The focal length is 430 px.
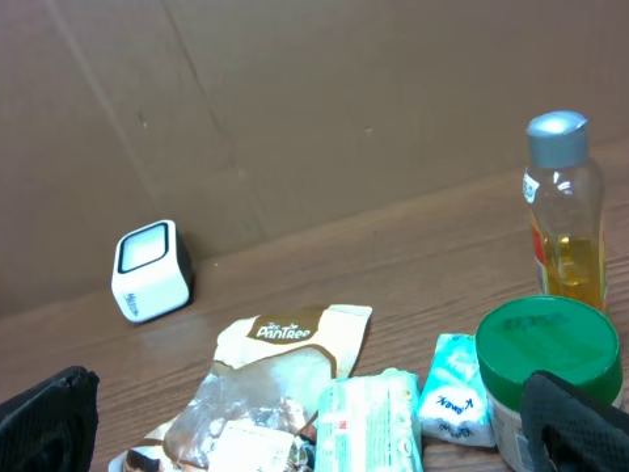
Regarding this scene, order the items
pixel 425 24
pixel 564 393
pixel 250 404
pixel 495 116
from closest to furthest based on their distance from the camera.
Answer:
pixel 564 393 → pixel 250 404 → pixel 425 24 → pixel 495 116

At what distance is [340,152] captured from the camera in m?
0.59

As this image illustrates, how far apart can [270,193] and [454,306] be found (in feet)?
1.11

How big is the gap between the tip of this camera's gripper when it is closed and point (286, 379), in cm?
25.5

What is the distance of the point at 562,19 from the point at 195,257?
603 millimetres

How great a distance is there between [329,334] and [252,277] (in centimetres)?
21.4

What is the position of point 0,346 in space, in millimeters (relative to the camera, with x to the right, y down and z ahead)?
(-483, 171, 654)

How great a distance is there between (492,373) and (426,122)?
1.402ft

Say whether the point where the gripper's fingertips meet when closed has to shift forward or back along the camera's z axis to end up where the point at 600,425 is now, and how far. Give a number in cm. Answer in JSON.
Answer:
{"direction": "back", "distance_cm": 2.6}

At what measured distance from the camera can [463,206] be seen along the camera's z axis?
542mm

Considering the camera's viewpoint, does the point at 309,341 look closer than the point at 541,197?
No

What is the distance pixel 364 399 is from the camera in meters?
0.28

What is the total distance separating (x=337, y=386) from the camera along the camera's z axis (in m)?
0.30

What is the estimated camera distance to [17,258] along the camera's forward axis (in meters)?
0.72

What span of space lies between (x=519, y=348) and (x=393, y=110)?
1.372 ft

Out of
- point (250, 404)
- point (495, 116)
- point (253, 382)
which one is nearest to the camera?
point (250, 404)

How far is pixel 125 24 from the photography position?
54.2cm

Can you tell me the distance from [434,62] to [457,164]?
0.463 feet

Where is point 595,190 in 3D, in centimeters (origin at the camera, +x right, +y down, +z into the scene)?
(16.6, -2.7, 24.8)

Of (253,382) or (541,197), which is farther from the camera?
(253,382)

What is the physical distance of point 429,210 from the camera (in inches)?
22.19

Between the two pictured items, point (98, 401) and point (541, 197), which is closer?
point (541, 197)

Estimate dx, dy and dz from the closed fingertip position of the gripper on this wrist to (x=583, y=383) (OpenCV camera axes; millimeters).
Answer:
(117, 30, 89)

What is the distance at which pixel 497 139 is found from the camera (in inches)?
22.48

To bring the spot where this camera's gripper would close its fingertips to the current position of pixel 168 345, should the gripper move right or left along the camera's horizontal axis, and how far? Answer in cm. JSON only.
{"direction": "left", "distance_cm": 16.8}

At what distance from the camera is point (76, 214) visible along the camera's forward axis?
2.205 feet

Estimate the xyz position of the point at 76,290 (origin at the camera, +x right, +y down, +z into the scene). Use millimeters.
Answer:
(-414, 95, 741)
